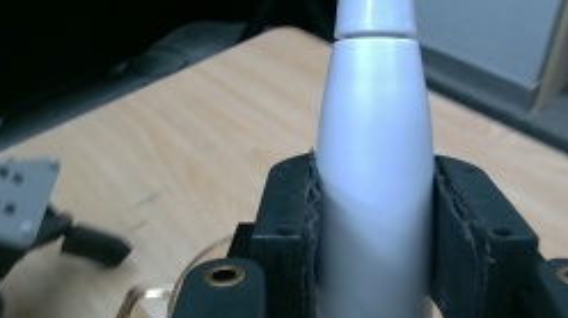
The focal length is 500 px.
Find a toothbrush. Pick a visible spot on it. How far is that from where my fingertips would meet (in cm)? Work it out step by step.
Where the fingertips would meet: at (370, 202), depth ≈ 11.2 cm
Toothbrush: at (374, 149), depth ≈ 9.1 cm
Forward = object depth - fingertip depth = 9.1 - 11.2 = -2.1 cm
Right of the fingertips ≈ -0.1 cm
Down from the fingertips ≈ -1.1 cm
Total distance = √(forward² + right² + down²) = √((-2.1)² + (-0.1)² + (-1.1)²) = 2.4 cm
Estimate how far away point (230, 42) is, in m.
1.81
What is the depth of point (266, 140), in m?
0.44
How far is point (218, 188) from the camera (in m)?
0.40
